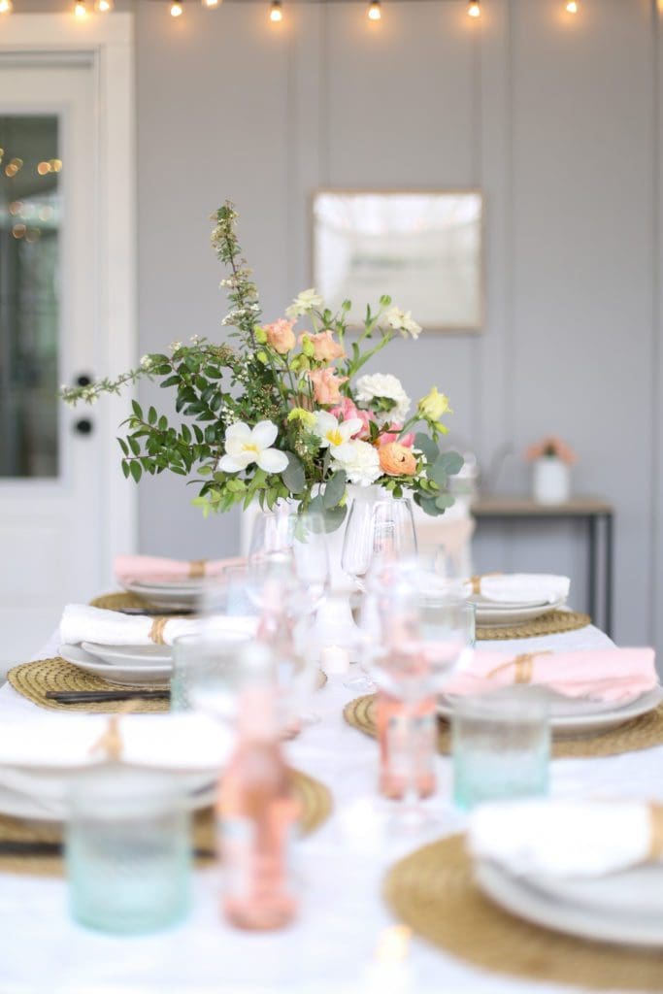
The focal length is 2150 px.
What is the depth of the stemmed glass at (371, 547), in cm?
232.2
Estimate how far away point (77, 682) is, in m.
2.211
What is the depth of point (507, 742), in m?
1.699
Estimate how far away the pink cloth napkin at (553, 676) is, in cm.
203.9
